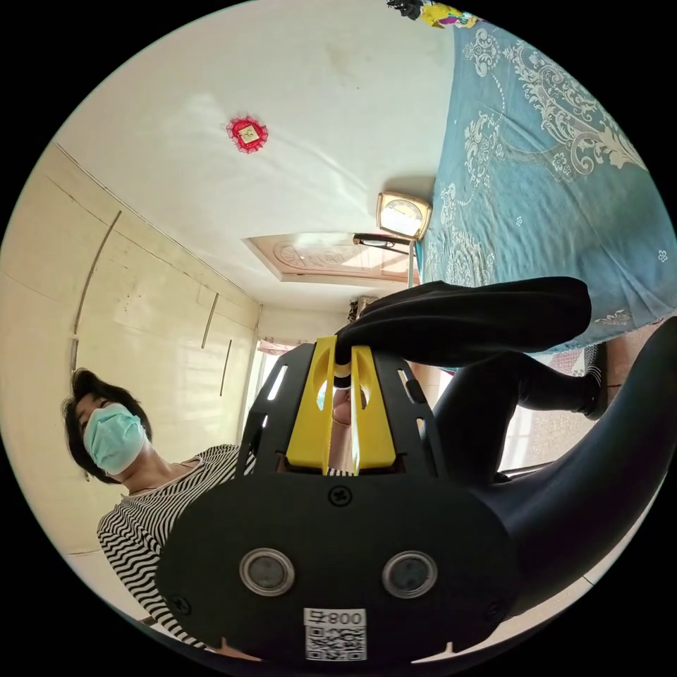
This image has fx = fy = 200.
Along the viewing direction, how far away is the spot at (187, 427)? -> ~2490 millimetres
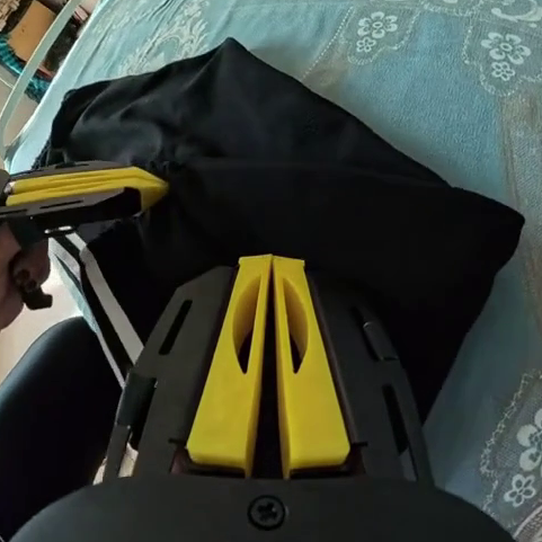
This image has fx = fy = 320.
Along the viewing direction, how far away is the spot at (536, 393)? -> ~136 millimetres
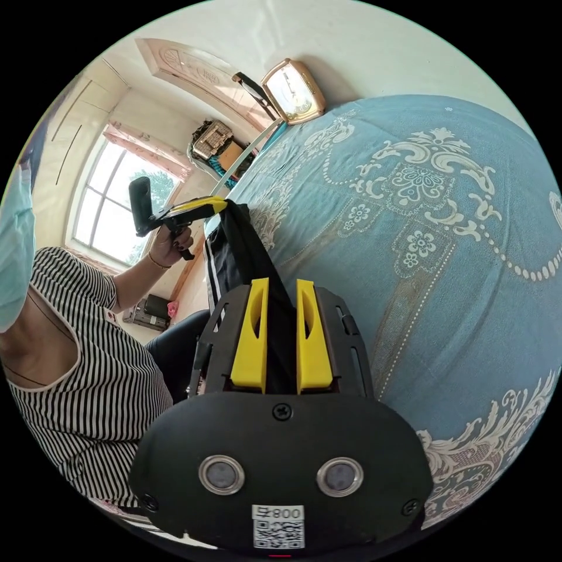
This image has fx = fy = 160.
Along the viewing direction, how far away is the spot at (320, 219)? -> ~313 millimetres
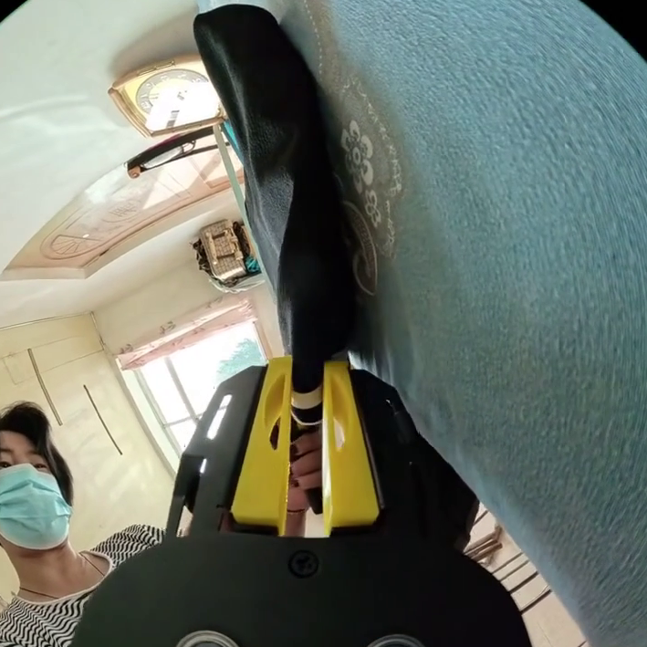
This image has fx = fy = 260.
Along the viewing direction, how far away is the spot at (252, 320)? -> ~3169 millimetres
